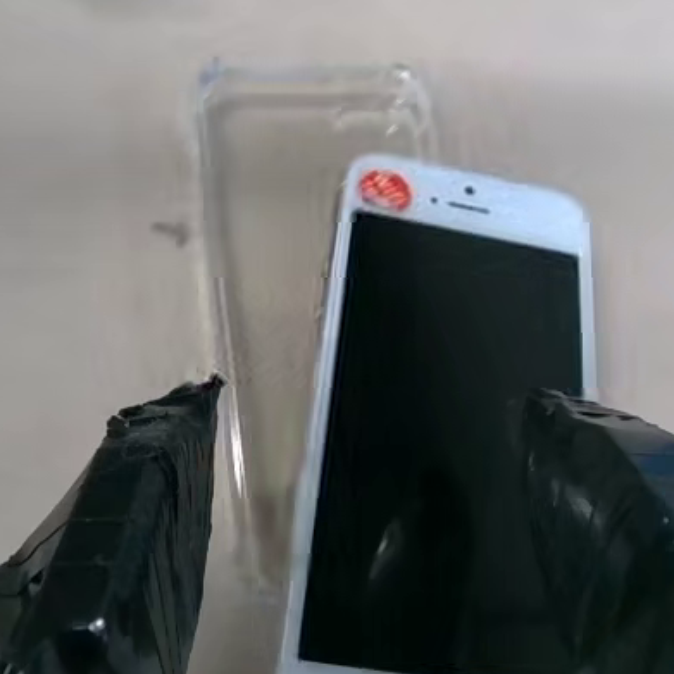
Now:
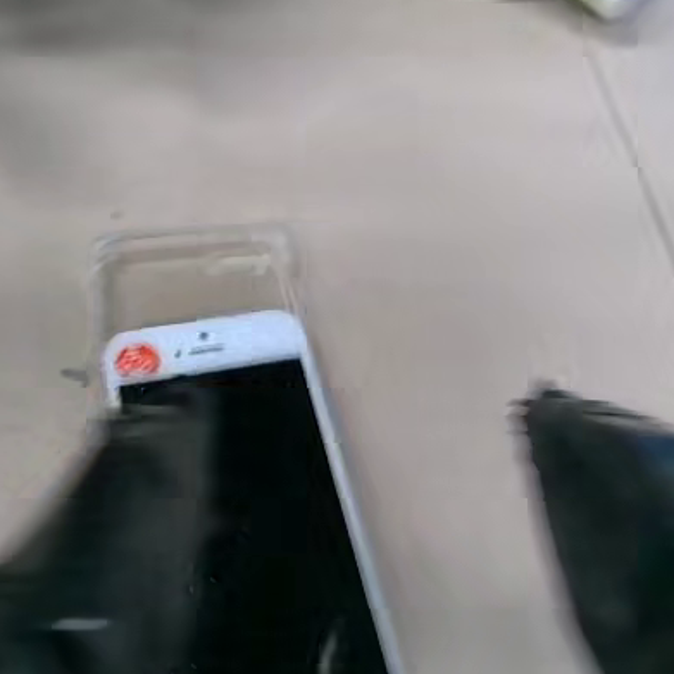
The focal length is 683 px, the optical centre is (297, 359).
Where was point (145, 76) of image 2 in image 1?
out of view
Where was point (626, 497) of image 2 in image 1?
on the gripper
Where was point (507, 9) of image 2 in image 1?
out of view
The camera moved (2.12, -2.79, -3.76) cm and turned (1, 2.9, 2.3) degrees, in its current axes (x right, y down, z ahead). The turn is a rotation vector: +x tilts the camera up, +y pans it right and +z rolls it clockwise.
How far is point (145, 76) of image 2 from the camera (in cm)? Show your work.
Same point in image 1: out of view, so can't triangulate
Depth by eye ~ 21.8 cm
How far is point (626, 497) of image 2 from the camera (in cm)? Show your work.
Same point in image 1: it moves with the camera, so can't triangulate
Depth by eye ~ 7.1 cm
